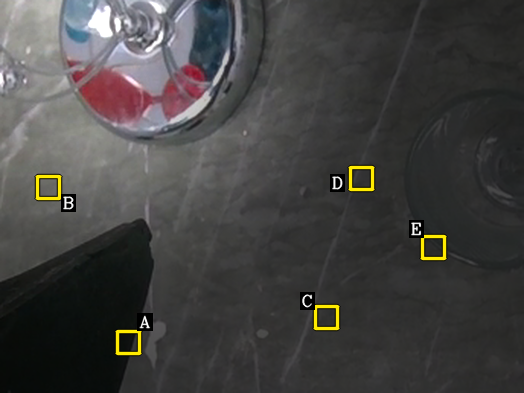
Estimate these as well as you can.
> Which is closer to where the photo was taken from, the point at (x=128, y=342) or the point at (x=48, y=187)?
The point at (x=128, y=342).
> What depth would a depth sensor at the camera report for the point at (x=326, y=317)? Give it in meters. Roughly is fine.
Around 0.40 m.
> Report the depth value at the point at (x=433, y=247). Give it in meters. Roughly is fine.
Around 0.37 m.
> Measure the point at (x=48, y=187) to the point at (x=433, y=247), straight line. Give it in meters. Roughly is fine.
Around 0.28 m.
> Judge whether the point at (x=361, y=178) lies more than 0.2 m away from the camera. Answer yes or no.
Yes.
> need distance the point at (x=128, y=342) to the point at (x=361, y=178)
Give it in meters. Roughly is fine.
Around 0.26 m.
